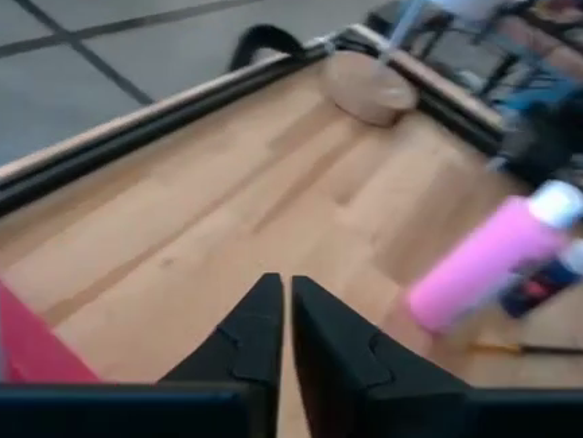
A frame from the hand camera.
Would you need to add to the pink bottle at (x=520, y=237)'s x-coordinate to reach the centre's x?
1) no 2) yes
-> 1)
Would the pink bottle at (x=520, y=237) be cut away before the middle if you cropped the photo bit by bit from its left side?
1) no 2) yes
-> 1)
